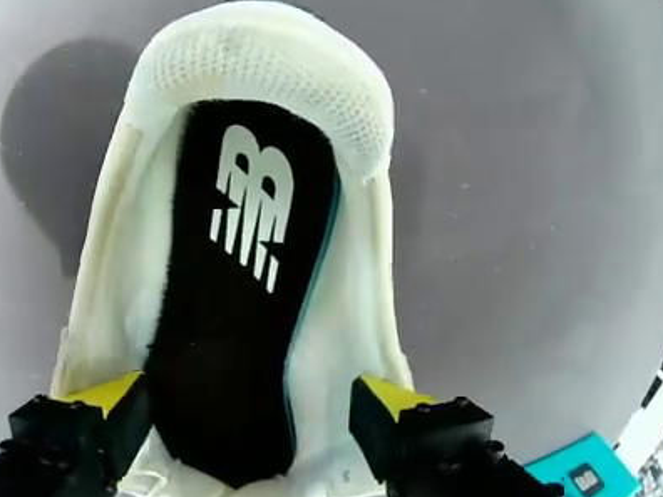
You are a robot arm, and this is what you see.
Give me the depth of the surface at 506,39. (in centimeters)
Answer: 17.1
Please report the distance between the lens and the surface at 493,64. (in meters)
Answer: 0.173
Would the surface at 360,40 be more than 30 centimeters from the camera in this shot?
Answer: No
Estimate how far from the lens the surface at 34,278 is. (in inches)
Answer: 5.7
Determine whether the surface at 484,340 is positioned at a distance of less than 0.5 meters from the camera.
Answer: Yes
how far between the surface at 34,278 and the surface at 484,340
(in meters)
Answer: 0.290
